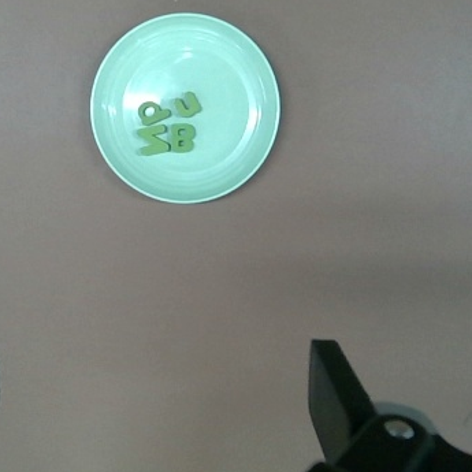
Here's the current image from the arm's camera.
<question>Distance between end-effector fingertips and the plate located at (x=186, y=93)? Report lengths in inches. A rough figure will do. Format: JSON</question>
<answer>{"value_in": 17}</answer>
